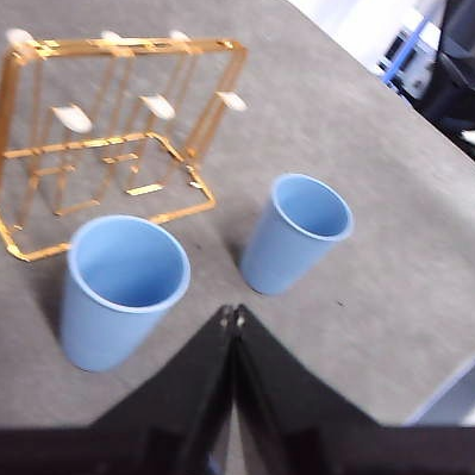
1. The cup @ (126, 275): how far in front of the fingers, along the direction the hand points?
[A] 0.987 metres [B] 0.138 metres [C] 0.512 metres [D] 0.266 metres
D
2. The gripper must shift which way to line up with the cup @ (126, 275), left or right?
[A] right [B] left
B
